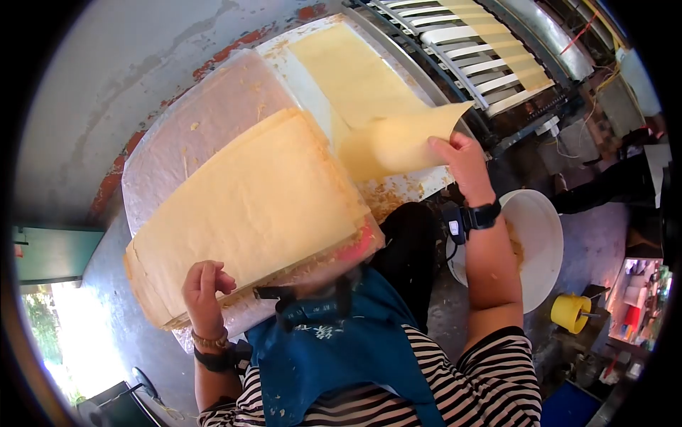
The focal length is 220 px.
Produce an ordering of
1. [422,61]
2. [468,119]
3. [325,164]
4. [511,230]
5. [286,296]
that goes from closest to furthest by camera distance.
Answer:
[325,164]
[286,296]
[468,119]
[422,61]
[511,230]

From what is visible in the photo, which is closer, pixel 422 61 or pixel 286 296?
pixel 286 296

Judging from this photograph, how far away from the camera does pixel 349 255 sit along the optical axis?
47.9 centimetres

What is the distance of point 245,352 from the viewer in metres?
0.29

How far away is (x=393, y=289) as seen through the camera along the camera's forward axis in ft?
1.51

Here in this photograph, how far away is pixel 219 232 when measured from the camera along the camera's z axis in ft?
1.29

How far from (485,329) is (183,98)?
40.04 inches

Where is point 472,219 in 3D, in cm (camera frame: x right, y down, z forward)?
(20.1, 0.7, 30.2)

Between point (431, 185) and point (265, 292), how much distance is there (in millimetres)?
544

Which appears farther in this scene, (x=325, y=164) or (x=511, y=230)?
(x=511, y=230)

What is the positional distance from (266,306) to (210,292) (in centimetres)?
24.9

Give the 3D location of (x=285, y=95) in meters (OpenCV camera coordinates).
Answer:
(-0.159, -0.325, 0.512)

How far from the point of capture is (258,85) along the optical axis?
20.41 inches

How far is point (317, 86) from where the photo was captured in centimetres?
66.0

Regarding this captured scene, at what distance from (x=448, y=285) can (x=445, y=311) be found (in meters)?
0.13

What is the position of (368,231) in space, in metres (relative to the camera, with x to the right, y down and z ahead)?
(0.054, 0.036, 0.482)

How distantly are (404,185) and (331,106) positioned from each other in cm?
34.2

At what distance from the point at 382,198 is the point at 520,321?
48.2 cm

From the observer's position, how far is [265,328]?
461 mm

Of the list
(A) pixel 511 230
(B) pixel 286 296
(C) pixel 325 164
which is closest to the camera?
(C) pixel 325 164

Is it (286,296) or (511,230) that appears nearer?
(286,296)

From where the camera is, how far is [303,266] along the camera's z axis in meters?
0.48

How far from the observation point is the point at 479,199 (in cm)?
28.6
